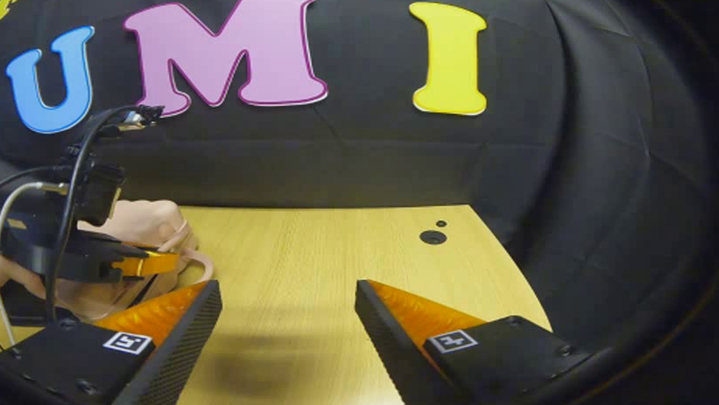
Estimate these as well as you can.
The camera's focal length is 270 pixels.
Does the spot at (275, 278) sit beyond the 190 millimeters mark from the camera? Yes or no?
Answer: yes
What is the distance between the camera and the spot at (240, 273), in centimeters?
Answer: The depth is 39.4 centimeters.
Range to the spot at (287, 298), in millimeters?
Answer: About 363 millimeters from the camera.
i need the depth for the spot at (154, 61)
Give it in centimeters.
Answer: 28.3 centimeters, roughly.
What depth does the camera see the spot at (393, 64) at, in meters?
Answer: 0.386 meters, roughly.
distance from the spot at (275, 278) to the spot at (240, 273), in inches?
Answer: ~2.4 inches
